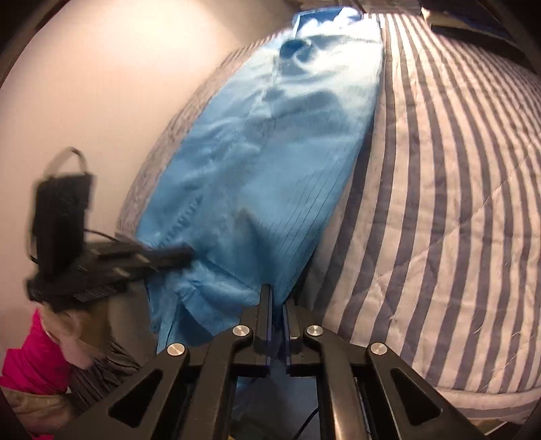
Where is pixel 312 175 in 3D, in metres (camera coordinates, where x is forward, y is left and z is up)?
(0.141, -0.029, 0.039)

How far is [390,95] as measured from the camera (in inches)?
6.06

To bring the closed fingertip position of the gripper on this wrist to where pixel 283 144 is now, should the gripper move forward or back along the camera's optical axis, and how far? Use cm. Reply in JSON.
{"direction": "forward", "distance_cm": 4.2}

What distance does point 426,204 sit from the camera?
0.374 ft

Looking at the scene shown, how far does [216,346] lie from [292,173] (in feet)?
0.416

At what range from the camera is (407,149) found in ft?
0.435

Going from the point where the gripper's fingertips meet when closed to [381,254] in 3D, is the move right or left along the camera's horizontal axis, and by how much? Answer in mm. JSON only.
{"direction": "right", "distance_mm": 71}

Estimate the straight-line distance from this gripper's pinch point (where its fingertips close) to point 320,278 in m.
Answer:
0.035

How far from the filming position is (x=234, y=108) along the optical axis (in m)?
0.251

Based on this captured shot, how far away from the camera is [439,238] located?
102 mm

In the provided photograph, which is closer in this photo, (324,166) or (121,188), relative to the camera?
(324,166)

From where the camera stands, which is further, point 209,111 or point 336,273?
point 209,111

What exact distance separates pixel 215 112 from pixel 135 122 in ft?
0.993

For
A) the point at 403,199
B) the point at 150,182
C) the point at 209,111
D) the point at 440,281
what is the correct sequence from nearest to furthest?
1. the point at 440,281
2. the point at 403,199
3. the point at 209,111
4. the point at 150,182

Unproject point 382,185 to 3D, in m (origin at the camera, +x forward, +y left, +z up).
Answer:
(0.137, -0.082, 0.033)

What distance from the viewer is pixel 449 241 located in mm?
97

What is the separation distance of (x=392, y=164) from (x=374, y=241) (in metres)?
0.065

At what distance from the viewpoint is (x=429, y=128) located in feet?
0.403

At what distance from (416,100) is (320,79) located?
105mm

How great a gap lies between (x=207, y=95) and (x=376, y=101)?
0.354 meters

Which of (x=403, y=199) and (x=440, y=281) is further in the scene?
(x=403, y=199)

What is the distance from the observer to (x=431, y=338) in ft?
0.274

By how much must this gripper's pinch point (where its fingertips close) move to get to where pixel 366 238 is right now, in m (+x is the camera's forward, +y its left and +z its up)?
(0.003, -0.064, 0.031)

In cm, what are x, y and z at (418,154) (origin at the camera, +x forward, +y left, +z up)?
(12.6, -11.6, 6.0)

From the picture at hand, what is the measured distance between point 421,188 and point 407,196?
14 millimetres

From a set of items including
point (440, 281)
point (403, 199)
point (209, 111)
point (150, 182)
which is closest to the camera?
point (440, 281)

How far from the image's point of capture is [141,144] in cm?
41.9
